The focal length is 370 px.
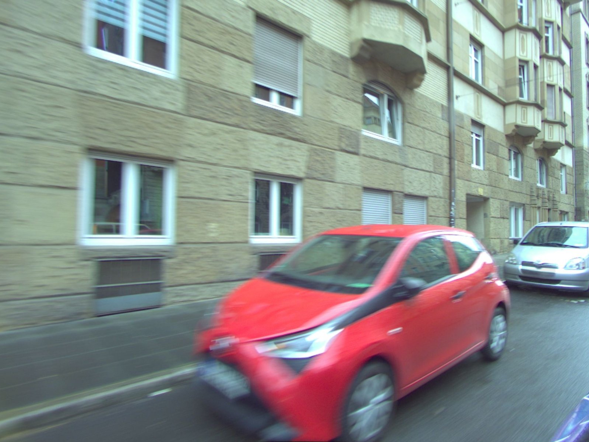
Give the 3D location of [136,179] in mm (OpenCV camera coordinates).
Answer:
(-2993, -745, 6961)

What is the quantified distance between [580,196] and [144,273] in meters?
30.0

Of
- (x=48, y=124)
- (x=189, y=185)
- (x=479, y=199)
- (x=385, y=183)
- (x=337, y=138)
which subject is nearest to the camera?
(x=48, y=124)

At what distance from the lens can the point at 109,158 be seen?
5765 mm

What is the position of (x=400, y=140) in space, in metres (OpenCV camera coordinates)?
(3.16, -2.32, 10.83)

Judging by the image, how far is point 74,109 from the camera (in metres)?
5.32

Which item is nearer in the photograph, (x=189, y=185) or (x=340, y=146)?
(x=189, y=185)

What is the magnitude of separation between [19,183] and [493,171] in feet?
50.5

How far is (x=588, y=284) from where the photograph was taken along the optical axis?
7.07 metres

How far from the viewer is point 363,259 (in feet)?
14.4

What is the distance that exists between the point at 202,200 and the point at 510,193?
47.6ft

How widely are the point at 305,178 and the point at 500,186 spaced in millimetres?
11054

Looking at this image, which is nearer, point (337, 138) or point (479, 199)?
point (337, 138)

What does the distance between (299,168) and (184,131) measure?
8.78 ft

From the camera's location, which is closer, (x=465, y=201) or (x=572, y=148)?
(x=465, y=201)

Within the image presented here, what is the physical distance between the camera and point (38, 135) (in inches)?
198

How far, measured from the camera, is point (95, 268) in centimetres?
559

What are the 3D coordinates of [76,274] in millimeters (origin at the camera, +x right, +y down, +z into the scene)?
(-3125, 741, 5315)

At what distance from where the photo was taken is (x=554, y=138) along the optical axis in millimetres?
18247

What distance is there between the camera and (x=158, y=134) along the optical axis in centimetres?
607

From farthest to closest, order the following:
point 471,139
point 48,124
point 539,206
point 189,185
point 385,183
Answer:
point 539,206 > point 471,139 > point 385,183 > point 189,185 > point 48,124

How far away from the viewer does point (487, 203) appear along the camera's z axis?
14.9 metres

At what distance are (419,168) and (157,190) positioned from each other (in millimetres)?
7845
